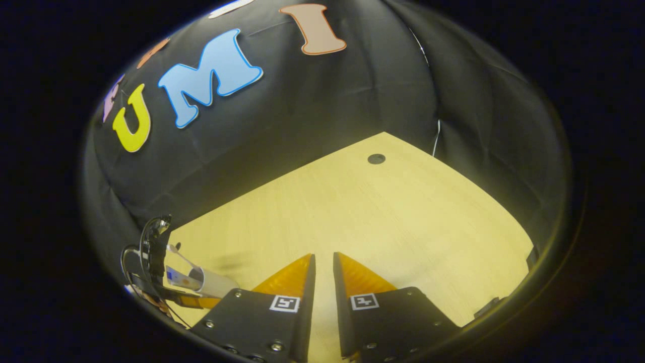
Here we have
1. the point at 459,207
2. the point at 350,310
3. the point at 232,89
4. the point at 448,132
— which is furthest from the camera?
the point at 448,132

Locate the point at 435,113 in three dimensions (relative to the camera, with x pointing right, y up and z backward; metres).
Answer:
(0.457, 0.372, -0.451)

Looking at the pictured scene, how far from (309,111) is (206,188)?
1.477ft

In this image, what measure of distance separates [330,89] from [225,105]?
29.8 centimetres

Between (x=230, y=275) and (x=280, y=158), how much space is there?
0.401 meters

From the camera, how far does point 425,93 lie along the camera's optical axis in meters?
0.396

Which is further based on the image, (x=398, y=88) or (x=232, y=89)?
(x=398, y=88)

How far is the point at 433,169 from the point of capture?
31.8 cm

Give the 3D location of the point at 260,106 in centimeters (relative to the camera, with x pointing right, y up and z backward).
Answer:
(-15.5, 27.6, -36.2)

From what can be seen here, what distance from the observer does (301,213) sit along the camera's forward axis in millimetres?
360

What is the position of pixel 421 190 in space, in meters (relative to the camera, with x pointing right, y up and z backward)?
(0.209, 0.017, -0.292)

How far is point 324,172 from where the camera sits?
1.517 ft

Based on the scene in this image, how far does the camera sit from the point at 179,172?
16.82 inches

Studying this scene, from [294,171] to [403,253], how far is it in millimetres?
424

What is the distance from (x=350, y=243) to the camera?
0.261m

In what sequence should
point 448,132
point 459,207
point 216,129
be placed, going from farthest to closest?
point 448,132 → point 216,129 → point 459,207

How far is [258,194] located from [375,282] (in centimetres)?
48.0

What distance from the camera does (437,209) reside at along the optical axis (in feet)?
0.803

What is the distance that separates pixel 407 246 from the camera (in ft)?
0.724

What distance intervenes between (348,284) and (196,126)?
552 mm

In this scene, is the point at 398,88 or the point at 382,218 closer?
the point at 382,218

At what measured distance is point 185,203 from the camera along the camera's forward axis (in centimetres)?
51.1

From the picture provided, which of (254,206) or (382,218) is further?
(254,206)
